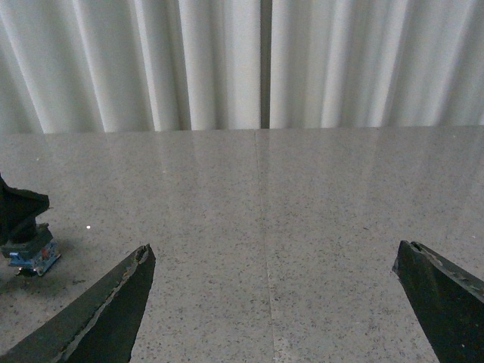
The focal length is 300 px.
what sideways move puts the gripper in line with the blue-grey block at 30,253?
20.5 cm left, roughly.
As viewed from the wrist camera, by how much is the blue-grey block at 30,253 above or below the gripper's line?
Target offset 12.4 cm down.
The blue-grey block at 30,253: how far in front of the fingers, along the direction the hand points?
Roughly 13.1 cm ahead of the tips.
